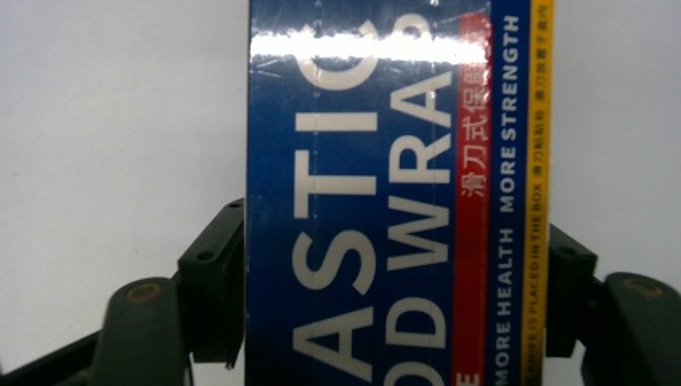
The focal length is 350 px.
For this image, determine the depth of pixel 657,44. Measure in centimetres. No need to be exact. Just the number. 11
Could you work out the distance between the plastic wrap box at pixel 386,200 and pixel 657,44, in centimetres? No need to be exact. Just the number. 12
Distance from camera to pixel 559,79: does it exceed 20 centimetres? No
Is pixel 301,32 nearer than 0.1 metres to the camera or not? Yes
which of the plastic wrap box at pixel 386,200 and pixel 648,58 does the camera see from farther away pixel 648,58
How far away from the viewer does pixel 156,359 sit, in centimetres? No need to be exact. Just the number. 4
